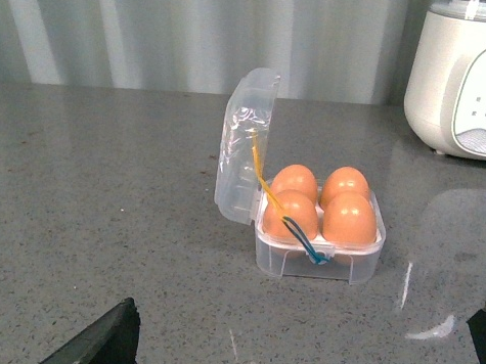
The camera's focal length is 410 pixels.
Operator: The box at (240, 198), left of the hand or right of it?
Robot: Left.
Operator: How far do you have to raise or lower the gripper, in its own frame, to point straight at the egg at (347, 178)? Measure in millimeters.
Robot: Down 64 mm.
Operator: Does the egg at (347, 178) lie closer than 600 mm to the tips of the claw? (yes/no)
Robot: Yes.
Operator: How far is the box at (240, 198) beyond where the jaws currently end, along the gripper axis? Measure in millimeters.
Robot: 189 mm.
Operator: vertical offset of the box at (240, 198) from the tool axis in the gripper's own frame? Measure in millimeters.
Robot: Down 60 mm.
